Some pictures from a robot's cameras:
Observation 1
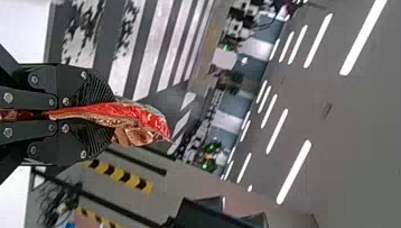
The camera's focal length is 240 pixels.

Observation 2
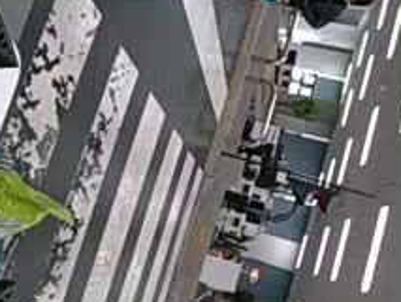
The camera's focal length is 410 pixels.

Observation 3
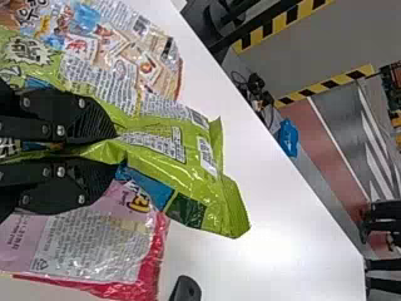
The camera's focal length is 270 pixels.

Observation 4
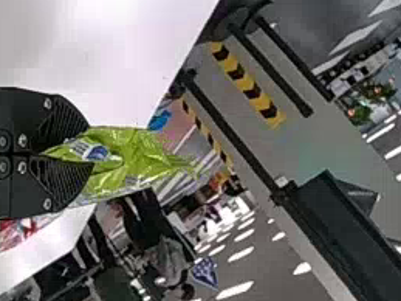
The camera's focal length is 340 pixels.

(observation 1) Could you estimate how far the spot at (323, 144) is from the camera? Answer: 3.54 metres.
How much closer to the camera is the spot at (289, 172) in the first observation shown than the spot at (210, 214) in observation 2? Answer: 2.98 metres.
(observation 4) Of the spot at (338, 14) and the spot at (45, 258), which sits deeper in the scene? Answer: The spot at (338, 14).
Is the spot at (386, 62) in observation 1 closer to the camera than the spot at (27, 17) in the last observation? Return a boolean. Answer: False
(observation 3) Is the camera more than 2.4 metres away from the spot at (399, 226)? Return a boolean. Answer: True
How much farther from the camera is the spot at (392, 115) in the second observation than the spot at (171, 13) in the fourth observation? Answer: 6.90 metres.
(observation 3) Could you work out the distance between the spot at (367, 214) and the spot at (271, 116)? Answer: 2.53 metres.
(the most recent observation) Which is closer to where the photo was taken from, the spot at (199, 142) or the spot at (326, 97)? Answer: The spot at (326, 97).
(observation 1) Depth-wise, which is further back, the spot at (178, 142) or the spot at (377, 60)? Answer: The spot at (178, 142).
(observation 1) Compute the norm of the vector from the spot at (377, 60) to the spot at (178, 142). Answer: 6.85 metres.
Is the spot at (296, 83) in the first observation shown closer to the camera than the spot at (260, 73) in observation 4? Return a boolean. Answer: False
